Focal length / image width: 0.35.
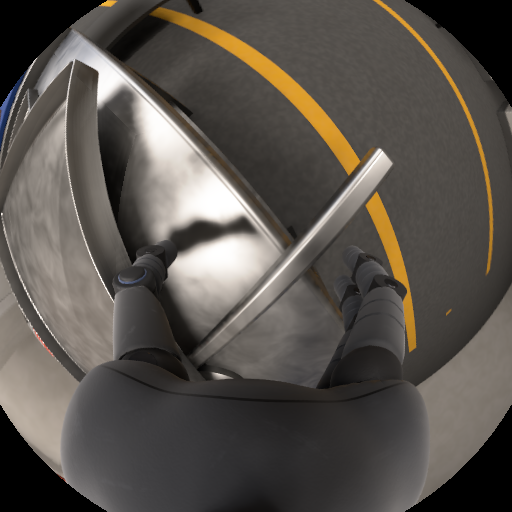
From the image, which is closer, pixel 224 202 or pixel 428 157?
pixel 224 202

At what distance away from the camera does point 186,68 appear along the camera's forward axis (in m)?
0.605

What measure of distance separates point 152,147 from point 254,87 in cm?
101.4

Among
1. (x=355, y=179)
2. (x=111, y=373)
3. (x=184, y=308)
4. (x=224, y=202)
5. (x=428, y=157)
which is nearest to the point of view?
(x=111, y=373)

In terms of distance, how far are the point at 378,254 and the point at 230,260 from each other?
1219mm

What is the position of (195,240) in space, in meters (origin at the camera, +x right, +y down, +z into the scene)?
(-0.055, -0.014, 0.154)

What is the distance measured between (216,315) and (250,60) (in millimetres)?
1274

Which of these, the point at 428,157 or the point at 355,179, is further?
the point at 428,157

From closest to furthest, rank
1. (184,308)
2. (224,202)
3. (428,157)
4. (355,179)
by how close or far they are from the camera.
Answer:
(355,179) < (224,202) < (184,308) < (428,157)

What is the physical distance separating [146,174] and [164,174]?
0.021 m

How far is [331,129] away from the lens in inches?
29.47

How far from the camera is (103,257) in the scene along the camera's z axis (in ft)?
0.348

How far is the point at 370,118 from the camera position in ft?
2.236

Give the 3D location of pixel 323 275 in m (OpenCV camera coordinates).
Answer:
(0.443, 0.128, 1.109)

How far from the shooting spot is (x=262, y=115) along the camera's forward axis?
2.474ft

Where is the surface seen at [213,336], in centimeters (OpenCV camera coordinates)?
(-4.7, 8.9, 17.9)

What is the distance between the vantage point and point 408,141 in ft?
2.259

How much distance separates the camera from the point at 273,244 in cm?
15.1

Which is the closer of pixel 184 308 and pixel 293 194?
pixel 184 308

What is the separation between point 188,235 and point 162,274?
0.052 m

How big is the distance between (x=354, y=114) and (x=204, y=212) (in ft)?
3.730

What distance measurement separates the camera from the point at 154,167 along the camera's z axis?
0.128m

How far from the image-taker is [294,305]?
0.176 meters
